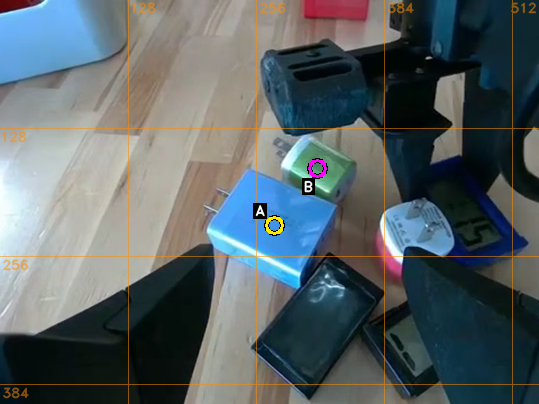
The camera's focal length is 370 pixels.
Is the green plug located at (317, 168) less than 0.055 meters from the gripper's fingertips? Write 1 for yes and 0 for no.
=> 0
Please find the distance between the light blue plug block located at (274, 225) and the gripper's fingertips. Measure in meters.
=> 0.08 meters
